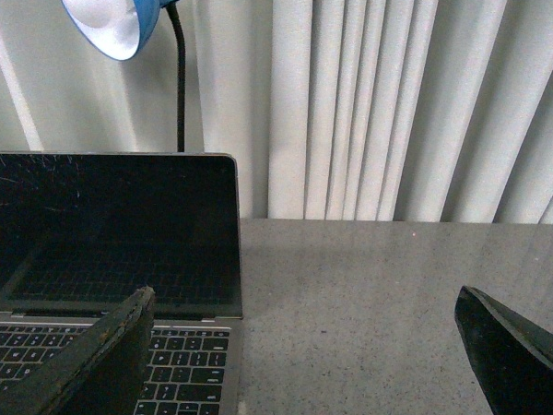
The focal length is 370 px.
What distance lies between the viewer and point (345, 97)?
508 millimetres

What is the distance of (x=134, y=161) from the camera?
0.988ft

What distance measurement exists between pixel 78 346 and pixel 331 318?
0.388m

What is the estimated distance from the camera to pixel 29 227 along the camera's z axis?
343 millimetres

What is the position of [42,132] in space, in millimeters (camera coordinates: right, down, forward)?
(-354, -114, 547)

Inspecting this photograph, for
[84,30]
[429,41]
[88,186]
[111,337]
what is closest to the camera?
[111,337]

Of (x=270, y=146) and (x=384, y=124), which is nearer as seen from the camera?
(x=384, y=124)

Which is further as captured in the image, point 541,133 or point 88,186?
point 541,133

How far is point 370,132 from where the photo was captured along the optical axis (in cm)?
54.5

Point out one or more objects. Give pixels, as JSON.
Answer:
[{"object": "laptop", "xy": [104, 257]}]

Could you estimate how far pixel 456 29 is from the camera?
0.487 m

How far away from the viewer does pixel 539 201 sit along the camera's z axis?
0.606 metres

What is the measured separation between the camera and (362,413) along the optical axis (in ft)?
1.083

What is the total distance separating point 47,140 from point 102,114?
0.304ft

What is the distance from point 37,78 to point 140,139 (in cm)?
16.1

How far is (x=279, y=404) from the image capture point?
0.336 meters

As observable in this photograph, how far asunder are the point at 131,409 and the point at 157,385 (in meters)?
0.291

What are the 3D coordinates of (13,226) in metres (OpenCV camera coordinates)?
(-0.251, 0.018, 0.342)
